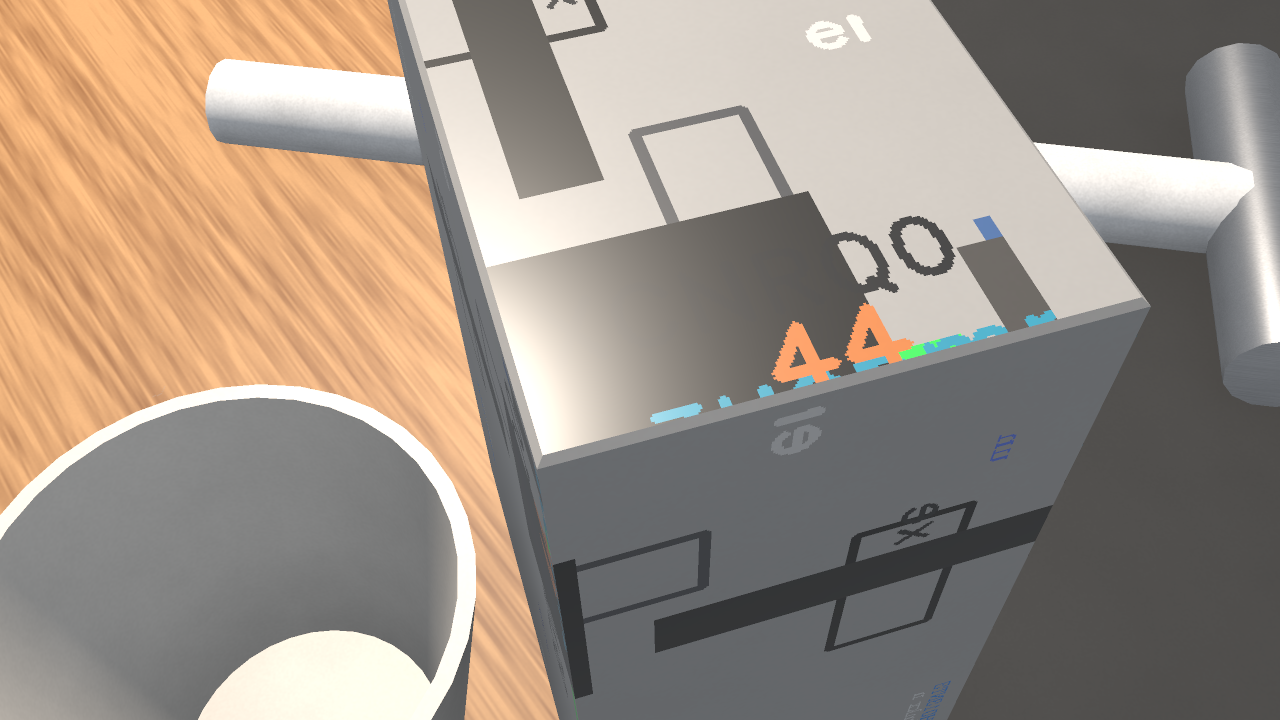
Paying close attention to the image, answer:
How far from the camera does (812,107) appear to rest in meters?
0.138

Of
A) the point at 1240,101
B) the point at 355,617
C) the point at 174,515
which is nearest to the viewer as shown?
the point at 174,515

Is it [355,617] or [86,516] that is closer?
[86,516]

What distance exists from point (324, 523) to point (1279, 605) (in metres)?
0.212

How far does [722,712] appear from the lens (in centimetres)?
17.5

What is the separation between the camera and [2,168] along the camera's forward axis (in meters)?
0.372

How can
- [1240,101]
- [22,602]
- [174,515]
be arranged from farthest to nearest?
[1240,101]
[174,515]
[22,602]

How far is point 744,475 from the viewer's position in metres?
0.123

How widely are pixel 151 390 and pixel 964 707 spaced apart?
21.6cm

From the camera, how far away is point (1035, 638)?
275mm

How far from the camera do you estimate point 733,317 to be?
0.394ft

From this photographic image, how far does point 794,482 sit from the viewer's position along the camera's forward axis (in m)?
0.127

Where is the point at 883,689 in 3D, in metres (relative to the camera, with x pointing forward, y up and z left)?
(0.188, -0.050, -0.037)

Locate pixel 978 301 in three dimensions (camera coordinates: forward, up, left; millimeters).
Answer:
(121, 6, -33)

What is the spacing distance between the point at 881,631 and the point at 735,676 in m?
0.021

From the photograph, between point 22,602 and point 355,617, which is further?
point 355,617

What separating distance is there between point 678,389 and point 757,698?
76mm

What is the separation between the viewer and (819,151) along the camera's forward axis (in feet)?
0.439

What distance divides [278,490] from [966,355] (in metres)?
0.164

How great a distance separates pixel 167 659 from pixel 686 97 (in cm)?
17.7

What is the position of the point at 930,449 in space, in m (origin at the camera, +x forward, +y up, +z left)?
(0.131, -0.010, -0.031)

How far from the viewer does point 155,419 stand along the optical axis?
0.223 m
